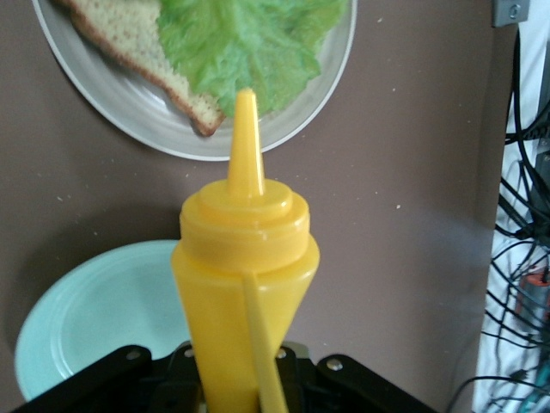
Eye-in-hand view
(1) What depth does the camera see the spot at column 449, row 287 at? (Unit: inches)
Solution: 17.3 inches.
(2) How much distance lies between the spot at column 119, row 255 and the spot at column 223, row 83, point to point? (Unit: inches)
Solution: 5.6 inches.
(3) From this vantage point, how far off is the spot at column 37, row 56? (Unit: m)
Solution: 0.204 meters.
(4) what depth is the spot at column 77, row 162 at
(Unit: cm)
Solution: 23.0 centimeters.
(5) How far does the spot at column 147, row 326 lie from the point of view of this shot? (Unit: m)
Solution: 0.284 meters.
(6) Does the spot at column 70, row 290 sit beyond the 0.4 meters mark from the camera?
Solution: No.
